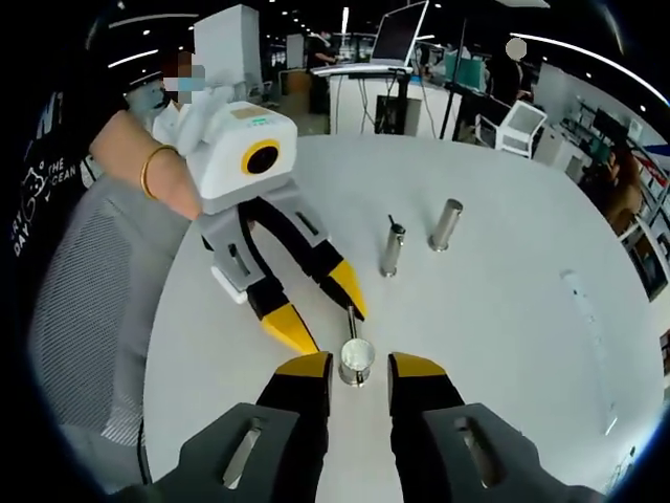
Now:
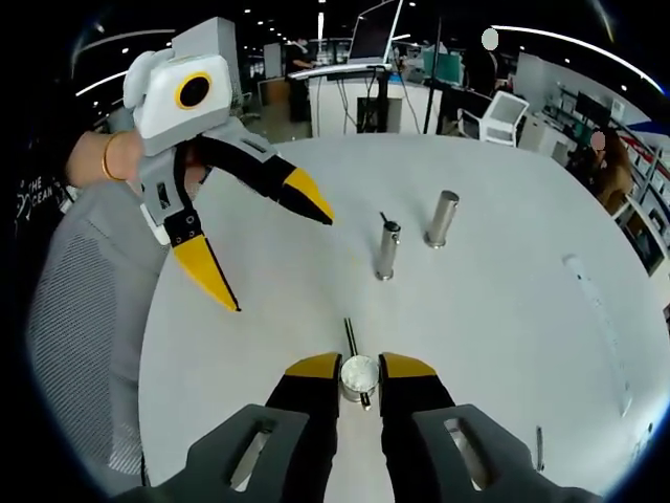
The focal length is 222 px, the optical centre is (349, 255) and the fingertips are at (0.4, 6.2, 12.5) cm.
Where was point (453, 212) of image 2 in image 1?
[457, 219]
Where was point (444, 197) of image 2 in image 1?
[449, 205]
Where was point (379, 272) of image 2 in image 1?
[383, 269]
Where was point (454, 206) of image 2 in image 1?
[458, 215]
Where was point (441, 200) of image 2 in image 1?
[446, 208]
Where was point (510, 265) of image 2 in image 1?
[507, 274]
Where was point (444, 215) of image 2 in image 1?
[448, 221]
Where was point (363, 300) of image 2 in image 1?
[366, 293]
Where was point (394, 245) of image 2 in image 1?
[398, 246]
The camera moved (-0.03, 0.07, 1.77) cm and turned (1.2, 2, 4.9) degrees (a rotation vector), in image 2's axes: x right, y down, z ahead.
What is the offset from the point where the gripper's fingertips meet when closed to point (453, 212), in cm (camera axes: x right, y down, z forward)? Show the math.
Match in image 1: (457, 219)
Lens distortion: small
Without the rotation = (457, 219) rotated by (-1.2, -2, -4.9) degrees = (444, 216)
Parallax in x = 444 - 453 = -9 px, too small to triangulate
Estimated depth ≈ 20.0 cm
Right of the camera ≈ 10.4 cm
Down from the camera ≈ -4.2 cm
From the fingertips = (right, down, depth) - fingertips = (10.4, -4.2, 20.0) - (0.4, 6.2, 12.5) = (10.0, -10.4, 7.5) cm
Is that point where the fingertips would close? no
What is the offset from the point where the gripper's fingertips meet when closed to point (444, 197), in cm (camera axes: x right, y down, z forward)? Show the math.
Match in image 1: (449, 205)
Lens distortion: small
Without the rotation = (449, 205) rotated by (-1.2, -2, -4.9) degrees = (435, 203)
Parallax in x = 435 - 444 = -9 px, too small to triangulate
Estimated depth ≈ 19.3 cm
Right of the camera ≈ 9.1 cm
Down from the camera ≈ -5.5 cm
From the fingertips = (right, down, depth) - fingertips = (9.1, -5.5, 19.3) - (0.4, 6.2, 12.5) = (8.7, -11.7, 6.8) cm
Is that point where the fingertips would close? no
